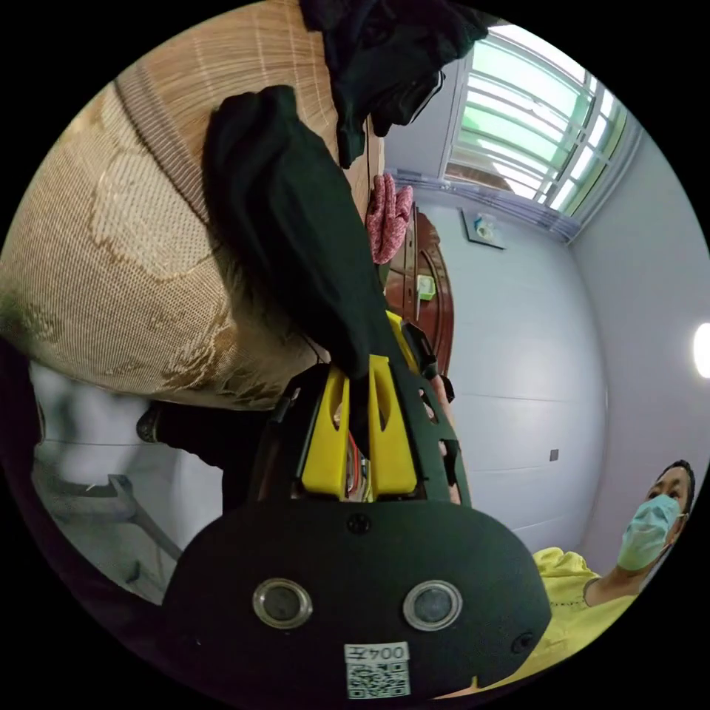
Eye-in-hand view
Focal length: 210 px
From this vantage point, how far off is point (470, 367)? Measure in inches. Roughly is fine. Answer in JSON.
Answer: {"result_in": 64}
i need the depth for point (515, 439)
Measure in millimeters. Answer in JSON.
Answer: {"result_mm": 1434}
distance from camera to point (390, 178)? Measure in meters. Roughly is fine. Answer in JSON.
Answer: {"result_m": 0.76}
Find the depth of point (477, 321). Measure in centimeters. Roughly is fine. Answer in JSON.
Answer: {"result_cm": 170}
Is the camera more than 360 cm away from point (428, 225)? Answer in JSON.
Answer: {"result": false}
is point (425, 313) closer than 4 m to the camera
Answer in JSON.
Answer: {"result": true}
